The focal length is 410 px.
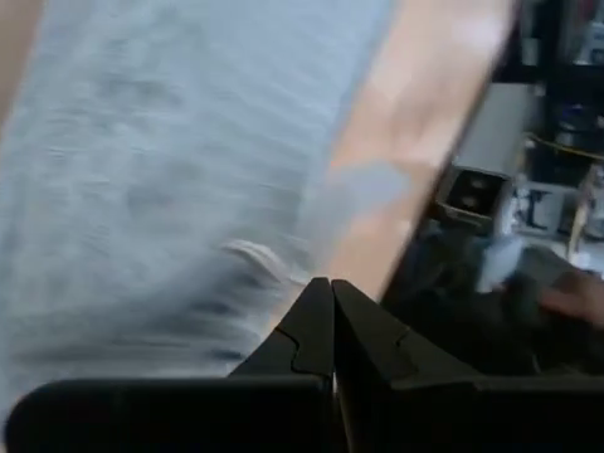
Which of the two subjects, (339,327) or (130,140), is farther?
(130,140)

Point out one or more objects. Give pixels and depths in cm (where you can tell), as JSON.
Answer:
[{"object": "white tag", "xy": [254, 257]}, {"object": "towel", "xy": [140, 189], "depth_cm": 12.2}]

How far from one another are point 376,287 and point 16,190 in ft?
0.769

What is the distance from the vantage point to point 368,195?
0.246 metres

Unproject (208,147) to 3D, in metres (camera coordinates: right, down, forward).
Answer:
(-0.032, -0.027, 0.140)

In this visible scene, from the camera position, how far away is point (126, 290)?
0.123m

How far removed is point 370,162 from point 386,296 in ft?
0.379

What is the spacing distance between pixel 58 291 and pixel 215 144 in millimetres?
68

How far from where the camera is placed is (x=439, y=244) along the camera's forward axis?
1.101 ft

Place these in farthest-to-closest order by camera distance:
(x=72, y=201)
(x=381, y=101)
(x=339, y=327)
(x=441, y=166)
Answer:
(x=441, y=166)
(x=381, y=101)
(x=72, y=201)
(x=339, y=327)

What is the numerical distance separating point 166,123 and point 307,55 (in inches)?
2.93

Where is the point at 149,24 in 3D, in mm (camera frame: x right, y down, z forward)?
(-43, -57, 113)

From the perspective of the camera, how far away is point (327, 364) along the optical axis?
0.064 meters

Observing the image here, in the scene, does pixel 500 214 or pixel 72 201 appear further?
pixel 500 214

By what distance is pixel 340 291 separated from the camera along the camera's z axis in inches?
3.80

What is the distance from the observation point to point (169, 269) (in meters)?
0.135

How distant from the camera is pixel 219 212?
0.150 metres

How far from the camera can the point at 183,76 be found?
0.412 ft
